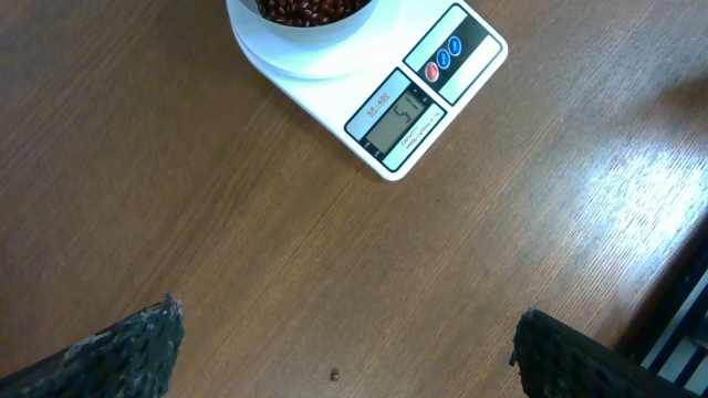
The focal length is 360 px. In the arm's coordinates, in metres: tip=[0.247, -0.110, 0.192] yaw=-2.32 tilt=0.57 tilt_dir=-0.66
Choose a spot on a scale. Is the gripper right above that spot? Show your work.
Scale: at (412, 97)
Where the gripper would land: (366, 267)
Error right in the picture ≈ 0.036 m
Error up in the picture ≈ 0.137 m
Picture right, in the arm's axes = (cos(yaw), sin(yaw)) = (cos(-2.32), sin(-2.32)) = (-0.681, -0.732)
Picture up, in the arm's axes = (-sin(yaw), cos(yaw)) = (0.732, -0.681)
Move = error right × picture right + error up × picture up = 0.036 × (-0.681, -0.732) + 0.137 × (0.732, -0.681) = (0.076, -0.120) m
Target = tip + move = (0.247, -0.110) + (0.076, -0.120) = (0.323, -0.230) m
Length of the move = √(0.076² + (-0.120)²) = 0.142 m
Lined up (within 0.02 m)? 0.142 ≥ 0.02, so no
